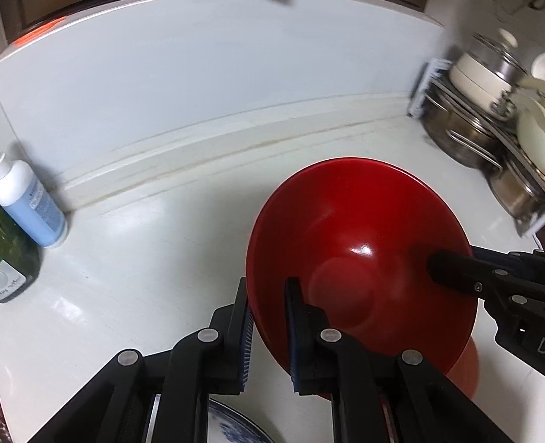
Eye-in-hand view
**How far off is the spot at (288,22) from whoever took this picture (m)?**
I'd estimate 0.262 m.

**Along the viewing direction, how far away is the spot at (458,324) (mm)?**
It's roughly 101 mm from the lens.

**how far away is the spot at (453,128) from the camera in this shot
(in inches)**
Around 16.4 in.

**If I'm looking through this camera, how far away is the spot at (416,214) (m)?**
Estimated at 0.132 m.

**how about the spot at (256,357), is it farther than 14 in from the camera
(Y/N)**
N

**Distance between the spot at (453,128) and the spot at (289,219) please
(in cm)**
It comes to 48.6 cm.

